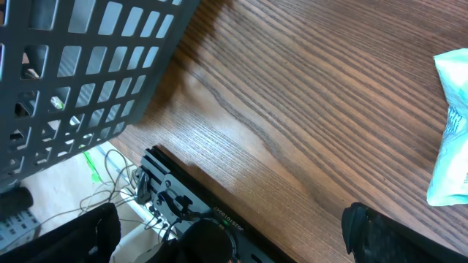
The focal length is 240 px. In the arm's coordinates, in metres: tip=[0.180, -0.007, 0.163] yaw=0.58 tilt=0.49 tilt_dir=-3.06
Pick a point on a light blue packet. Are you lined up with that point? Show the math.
Light blue packet: at (451, 139)
Where the gripper would land: (304, 130)
Gap right in the picture ≈ 0.114 m
Gap up in the picture ≈ 0.009 m, ignoring height (the point only appears below the landing spot because of the viewpoint)
Picture right, in the arm's axes = (cos(yaw), sin(yaw)) = (cos(0.58), sin(0.58)) = (0.836, 0.548)
Picture up, in the arm's axes = (-sin(yaw), cos(yaw)) = (-0.548, 0.836)
Move = gap right × picture right + gap up × picture up = 0.114 × (0.836, 0.548) + 0.009 × (-0.548, 0.836) = (0.090, 0.070) m
New position = tip + move = (0.180, -0.007) + (0.090, 0.070) = (0.270, 0.063) m
Length of the move = √(0.090² + 0.070²) = 0.114 m
Lined up (within 0.02 m)? 0.114 ≥ 0.02, so no
